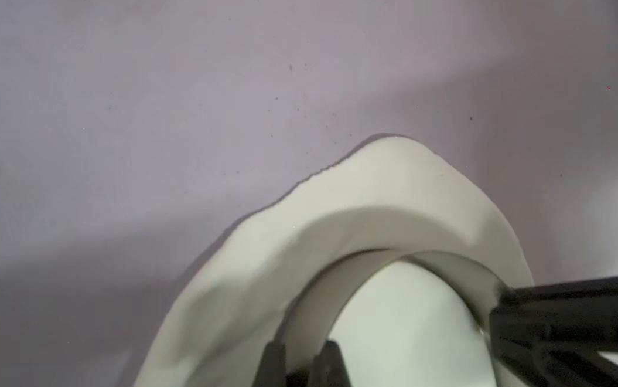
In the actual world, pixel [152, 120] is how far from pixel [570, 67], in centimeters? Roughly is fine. Close to 19 centimeters.
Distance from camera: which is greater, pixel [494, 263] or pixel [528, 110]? The more distant is pixel [528, 110].
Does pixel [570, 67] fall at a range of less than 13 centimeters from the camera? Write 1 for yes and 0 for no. 0
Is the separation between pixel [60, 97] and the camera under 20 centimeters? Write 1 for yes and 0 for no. 1
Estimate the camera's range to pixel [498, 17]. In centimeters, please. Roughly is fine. I'd say 17 centimeters.
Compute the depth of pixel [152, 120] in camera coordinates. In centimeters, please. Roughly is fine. It's about 10 centimeters away.
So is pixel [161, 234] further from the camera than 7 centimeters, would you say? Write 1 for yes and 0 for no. 1
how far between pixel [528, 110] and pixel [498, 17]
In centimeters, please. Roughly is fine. It comes to 4 centimeters.
